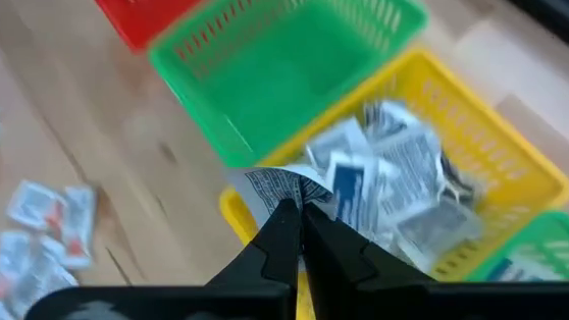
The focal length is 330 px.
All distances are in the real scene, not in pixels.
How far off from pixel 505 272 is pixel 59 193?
33.4 centimetres

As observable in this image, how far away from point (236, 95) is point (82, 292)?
0.25 metres

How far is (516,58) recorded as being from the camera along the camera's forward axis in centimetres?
25.1

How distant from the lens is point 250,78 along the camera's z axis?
10.79 inches

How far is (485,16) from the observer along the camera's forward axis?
0.862 ft

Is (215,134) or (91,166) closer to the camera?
(215,134)

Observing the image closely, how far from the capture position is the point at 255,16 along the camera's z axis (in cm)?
26.3

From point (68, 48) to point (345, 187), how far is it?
0.30m

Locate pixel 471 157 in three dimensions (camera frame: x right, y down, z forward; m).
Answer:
(0.120, -0.002, 0.215)

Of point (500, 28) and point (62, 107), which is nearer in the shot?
point (500, 28)

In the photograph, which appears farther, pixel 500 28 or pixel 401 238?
pixel 500 28

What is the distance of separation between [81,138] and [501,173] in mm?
324

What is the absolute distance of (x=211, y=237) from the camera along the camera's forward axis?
0.820ft

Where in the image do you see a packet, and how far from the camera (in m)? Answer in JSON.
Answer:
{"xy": [274, 188], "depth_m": 0.108}

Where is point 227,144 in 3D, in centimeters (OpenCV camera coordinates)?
(-3.8, -1.1, 22.2)

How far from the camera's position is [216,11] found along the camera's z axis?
238 mm

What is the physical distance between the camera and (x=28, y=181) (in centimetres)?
28.3

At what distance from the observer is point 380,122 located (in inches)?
7.57

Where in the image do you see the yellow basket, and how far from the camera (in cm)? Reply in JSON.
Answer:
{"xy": [521, 173], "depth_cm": 18.9}
